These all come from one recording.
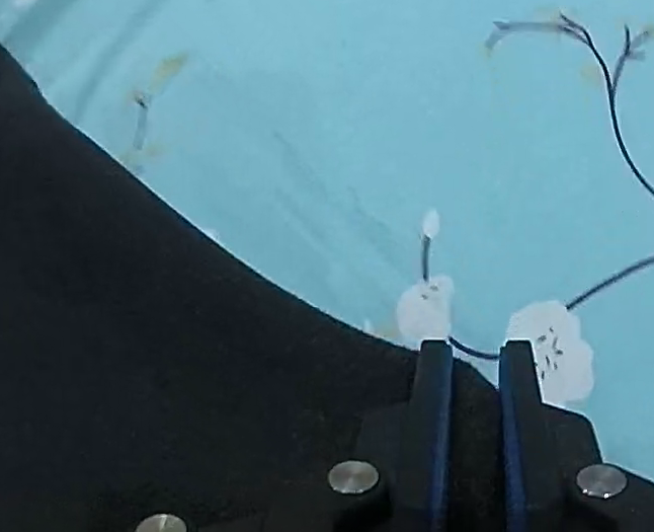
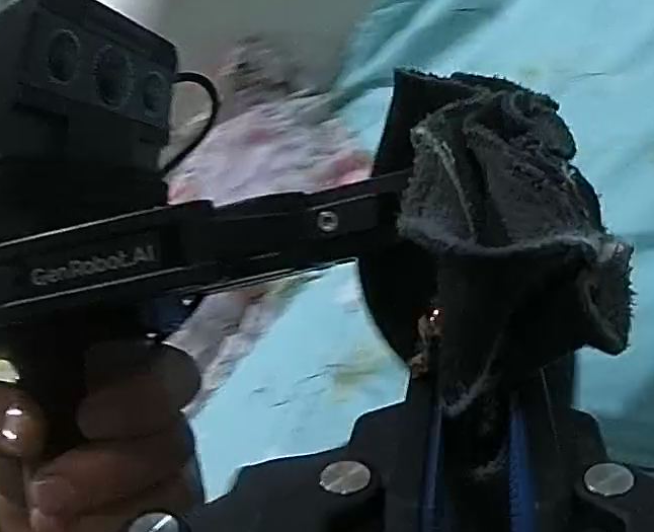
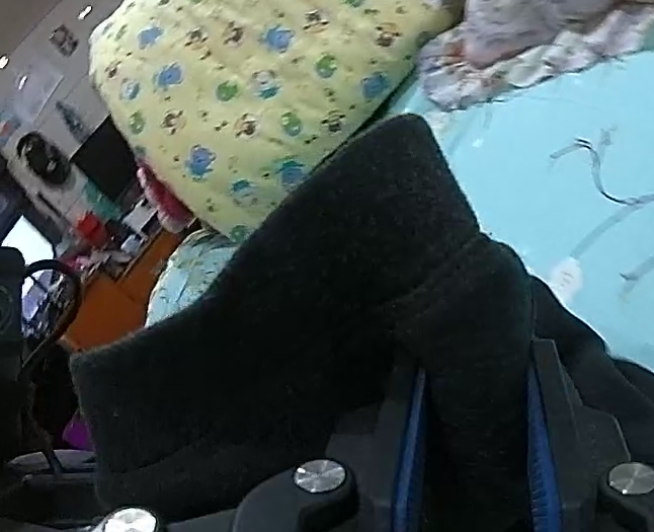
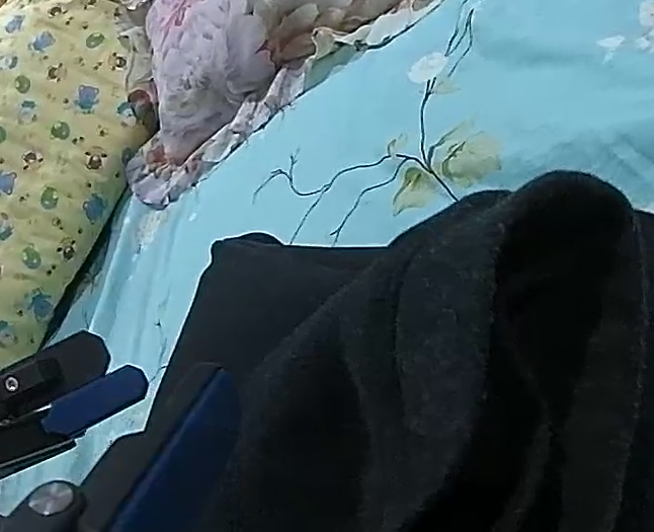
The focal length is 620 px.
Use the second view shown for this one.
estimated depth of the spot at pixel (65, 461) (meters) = 0.160
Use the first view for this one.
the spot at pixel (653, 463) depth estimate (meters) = 0.126
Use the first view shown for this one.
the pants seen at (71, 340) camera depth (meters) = 0.165
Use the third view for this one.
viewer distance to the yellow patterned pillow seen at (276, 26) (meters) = 0.683
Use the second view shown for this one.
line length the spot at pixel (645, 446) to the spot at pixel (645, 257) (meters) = 0.076
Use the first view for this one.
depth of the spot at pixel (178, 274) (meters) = 0.158
